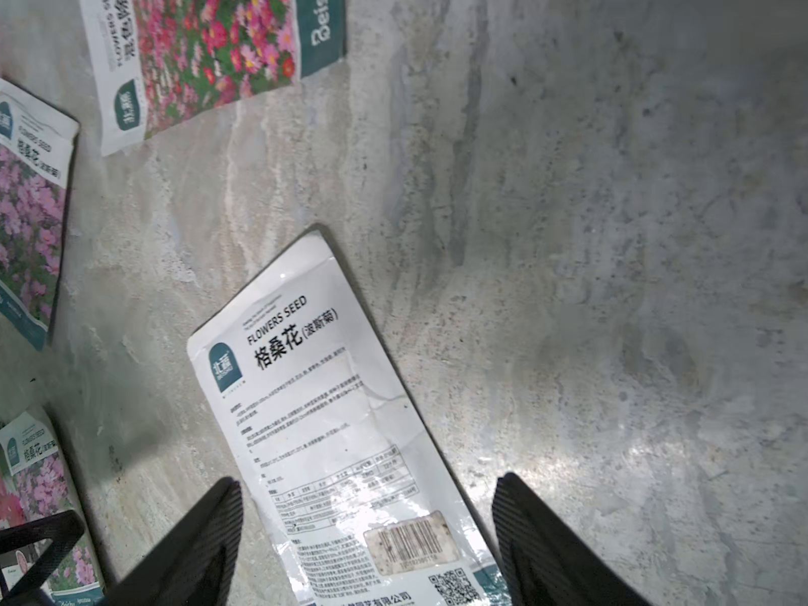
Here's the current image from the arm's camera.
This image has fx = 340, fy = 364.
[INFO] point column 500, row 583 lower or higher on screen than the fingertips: lower
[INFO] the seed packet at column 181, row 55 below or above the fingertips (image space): above
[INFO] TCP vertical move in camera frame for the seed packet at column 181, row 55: up
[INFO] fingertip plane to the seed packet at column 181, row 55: 15.5 cm
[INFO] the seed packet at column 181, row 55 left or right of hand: left
